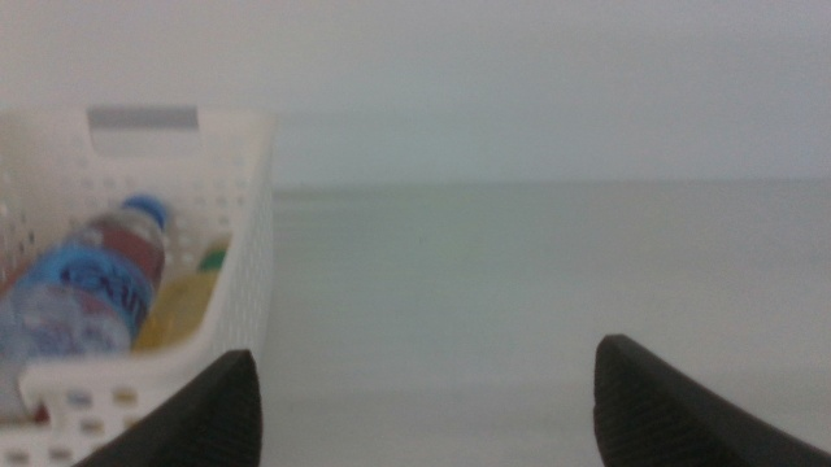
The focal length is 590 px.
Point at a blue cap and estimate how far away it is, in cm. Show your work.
Position in the image: (146, 203)
Edge pixels: (130, 197), (166, 217)
Apparent size = √((166 − 130)² + (217 − 197)²) = 41 px
Actual size ≈ 3.1 cm
Distance from the camera = focal length × actual size ÷ apparent size = 590 × 3.1 ÷ 41 = 44.6 cm
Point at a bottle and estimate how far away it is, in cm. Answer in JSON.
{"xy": [75, 302], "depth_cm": 28.1}
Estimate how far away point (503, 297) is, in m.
0.50
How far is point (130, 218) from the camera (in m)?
0.36
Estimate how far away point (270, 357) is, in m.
0.42
